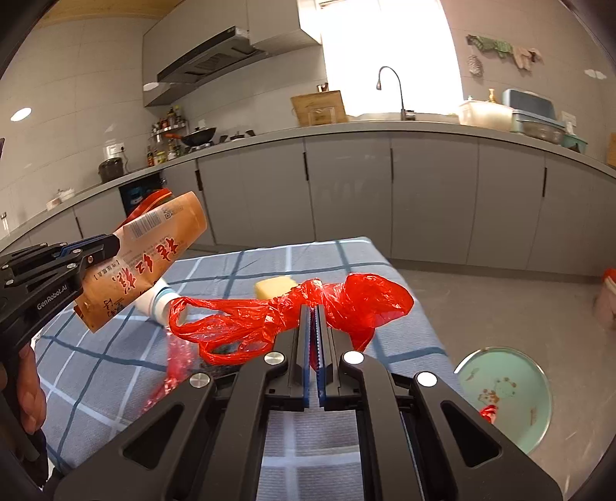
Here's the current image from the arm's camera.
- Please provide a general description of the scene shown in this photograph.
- The photograph shows a kitchen with grey cabinets, a long counter and a bright window. In the foreground, black gripper jaws are positioned at a crumpled red plastic bag over a table with a blue checked cloth. At the left, another gripper holds an orange-tan item printed with red characters, and a basin sits on the floor at the right.
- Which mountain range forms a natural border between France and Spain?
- The Pyrenees form the natural border between France and Spain.
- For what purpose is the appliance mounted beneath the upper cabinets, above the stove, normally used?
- Extracting cooking smoke and fumes.
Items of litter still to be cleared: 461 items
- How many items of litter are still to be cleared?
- 461 items.
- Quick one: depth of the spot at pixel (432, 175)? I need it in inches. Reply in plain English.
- Roughly 37.0 in.
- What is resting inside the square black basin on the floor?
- The basin is round and pale green; it holds something red.
